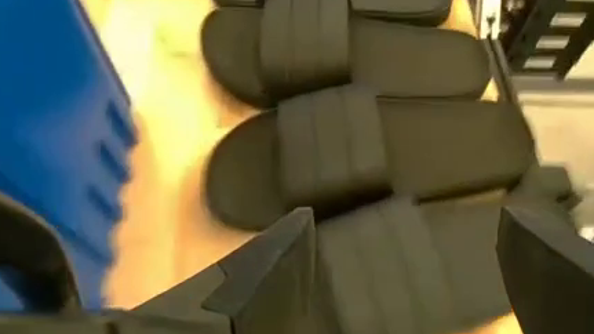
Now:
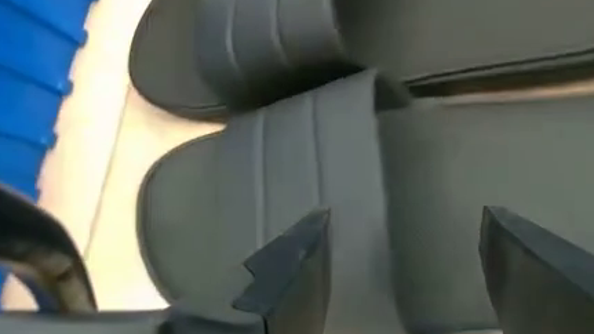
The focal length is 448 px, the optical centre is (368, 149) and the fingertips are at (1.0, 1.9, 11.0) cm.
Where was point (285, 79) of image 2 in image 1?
[347, 198]
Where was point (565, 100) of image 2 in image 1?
[475, 204]
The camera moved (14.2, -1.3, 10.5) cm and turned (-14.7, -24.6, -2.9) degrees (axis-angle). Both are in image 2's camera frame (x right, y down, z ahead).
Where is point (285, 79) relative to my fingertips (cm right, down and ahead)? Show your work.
In image 1: (347, 198)
Lens distortion: small
Without the rotation = (347, 198) rotated by (14.7, 24.6, 2.9) degrees = (550, 84)
Disparity in x = 550 - 285 = 265 px
Pixels from centre = 550 - 368 = 182 px
Depth = (focal length * move right - pixels from centre * move ahead) / disparity = (448 * 14.2 - 182 * 10.5) / 265 = (6361.6 - 1911) / 265 = 4450.6 / 265 = 16.8 cm
Right of the camera = (x - centre x) * depth / focal length = (285 - 368) * 16.8 / 448 = -3.1 cm
Down from the camera = (y - centre y) * depth / focal length = (79 - 149) * 16.8 / 448 = -2.6 cm
From the fingertips = (right, down, depth) - fingertips = (-3.1, -2.6, 16.8) - (1.0, 1.9, 11.0) = (-4.1, -4.5, 5.8) cm
Would closing now pinch that exact spot? no
